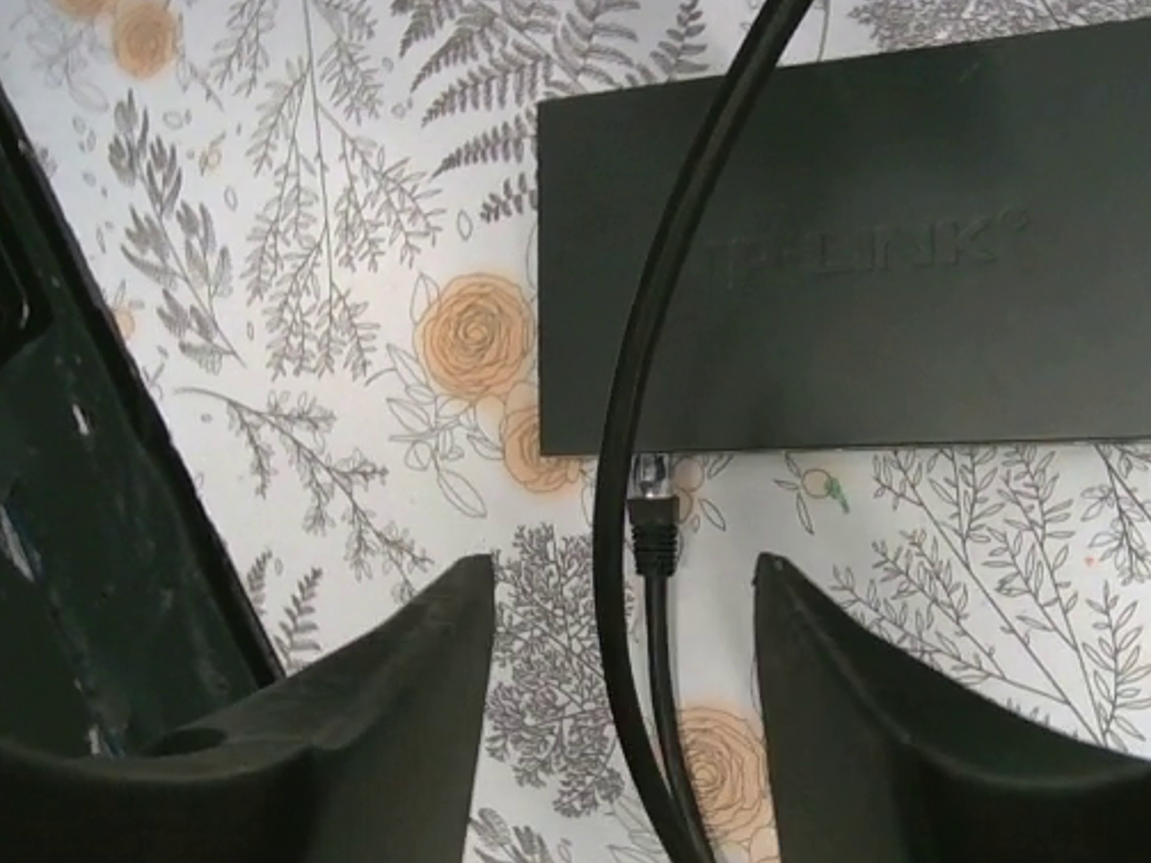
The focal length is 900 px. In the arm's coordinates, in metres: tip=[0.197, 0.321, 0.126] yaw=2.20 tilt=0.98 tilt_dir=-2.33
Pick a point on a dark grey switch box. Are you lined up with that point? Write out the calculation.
Dark grey switch box: at (939, 250)
Where the gripper would land, going straight down: (734, 561)
Offset right in the picture: about 0.056 m
Offset up in the picture: about 0.077 m
Picture right, in the arm's axes = (cos(yaw), sin(yaw)) = (cos(2.20), sin(2.20)) = (-0.589, 0.808)
Picture up, in the arm's axes = (-sin(yaw), cos(yaw)) = (-0.808, -0.589)
Move = offset right * picture right + offset up * picture up = 0.056 * (-0.589, 0.808) + 0.077 * (-0.808, -0.589) = (-0.095, 0.000) m
Target = tip + move = (0.197, 0.321) + (-0.095, 0.000) = (0.102, 0.321) m
Length of the move = sqrt((-0.095)^2 + 0.000^2) = 0.095 m
Lined up (within 0.02 m)? 0.095 >= 0.02, so no
